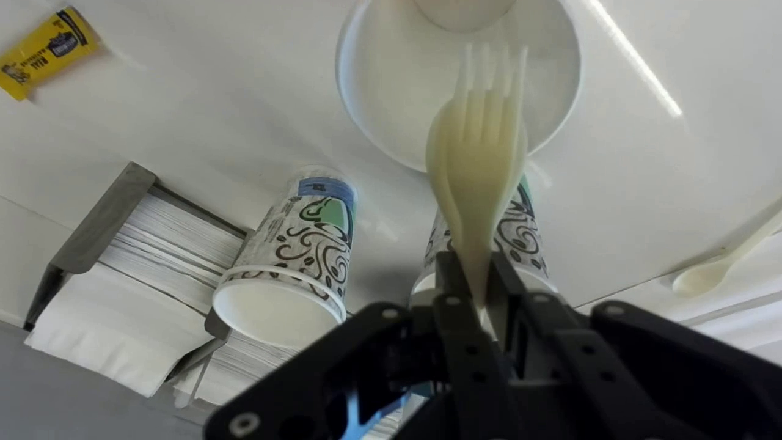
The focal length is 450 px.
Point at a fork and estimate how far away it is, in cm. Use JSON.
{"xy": [476, 144], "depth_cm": 17.6}
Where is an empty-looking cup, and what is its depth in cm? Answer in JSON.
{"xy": [278, 301], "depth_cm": 29.1}
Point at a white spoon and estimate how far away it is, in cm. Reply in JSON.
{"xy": [701, 277], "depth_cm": 38.2}
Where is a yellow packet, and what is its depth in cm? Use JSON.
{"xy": [61, 41], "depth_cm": 29.7}
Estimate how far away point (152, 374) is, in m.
0.440
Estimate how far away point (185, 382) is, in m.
0.431
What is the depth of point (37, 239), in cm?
45.0
